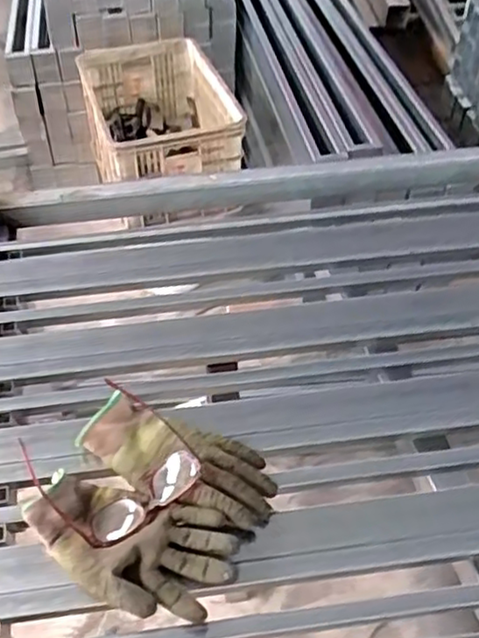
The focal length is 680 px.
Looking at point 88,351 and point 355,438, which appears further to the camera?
point 88,351

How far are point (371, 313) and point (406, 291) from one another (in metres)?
0.08

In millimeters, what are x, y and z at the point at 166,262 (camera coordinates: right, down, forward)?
(-114, -86, 1055)

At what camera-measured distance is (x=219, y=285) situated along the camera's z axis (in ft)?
3.36

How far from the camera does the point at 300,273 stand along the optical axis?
41.38 inches

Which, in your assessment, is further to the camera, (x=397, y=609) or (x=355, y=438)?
(x=355, y=438)

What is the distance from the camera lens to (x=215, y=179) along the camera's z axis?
3.851 feet

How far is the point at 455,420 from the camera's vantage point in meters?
0.86

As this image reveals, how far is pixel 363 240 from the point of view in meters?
1.09

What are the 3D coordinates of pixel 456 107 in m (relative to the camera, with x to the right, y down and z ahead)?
(0.824, -0.803, 2.708)

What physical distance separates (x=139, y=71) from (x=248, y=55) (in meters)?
0.44

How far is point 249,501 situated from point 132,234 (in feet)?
1.76

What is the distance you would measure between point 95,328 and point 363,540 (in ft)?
1.55

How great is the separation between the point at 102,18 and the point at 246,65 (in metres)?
0.48

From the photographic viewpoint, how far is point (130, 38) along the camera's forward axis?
2.29 m

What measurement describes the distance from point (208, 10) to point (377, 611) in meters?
1.96

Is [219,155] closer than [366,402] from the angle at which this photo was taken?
No

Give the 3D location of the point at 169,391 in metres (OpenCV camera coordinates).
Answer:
(-0.093, 0.096, 0.886)

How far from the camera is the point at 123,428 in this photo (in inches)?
31.01

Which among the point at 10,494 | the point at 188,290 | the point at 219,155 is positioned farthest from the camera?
the point at 219,155

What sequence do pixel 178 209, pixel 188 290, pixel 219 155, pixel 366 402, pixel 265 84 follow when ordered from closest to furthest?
pixel 366 402 → pixel 188 290 → pixel 178 209 → pixel 219 155 → pixel 265 84

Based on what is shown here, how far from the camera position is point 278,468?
2.610ft

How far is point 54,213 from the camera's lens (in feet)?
3.82
